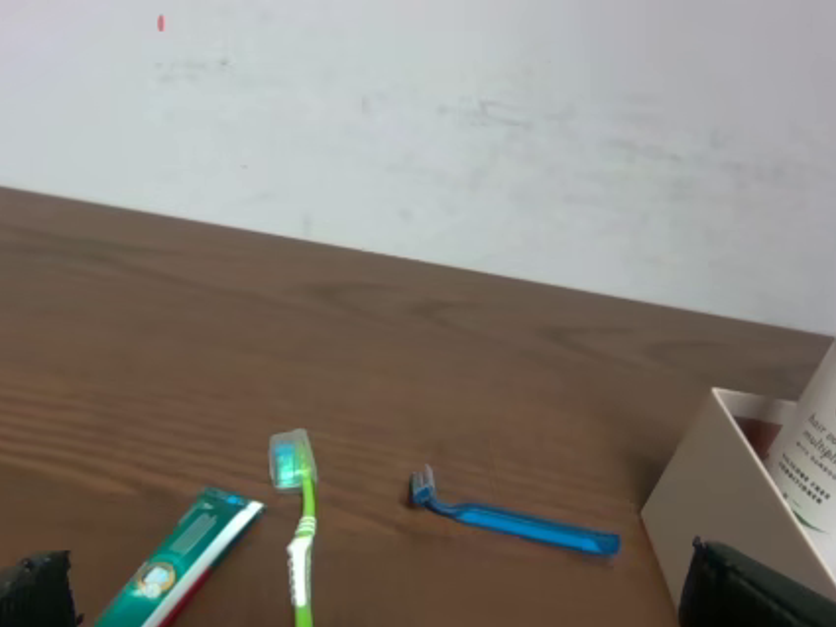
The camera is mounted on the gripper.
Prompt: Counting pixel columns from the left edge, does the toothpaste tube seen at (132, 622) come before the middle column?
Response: yes

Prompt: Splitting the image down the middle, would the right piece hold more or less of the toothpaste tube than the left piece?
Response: less

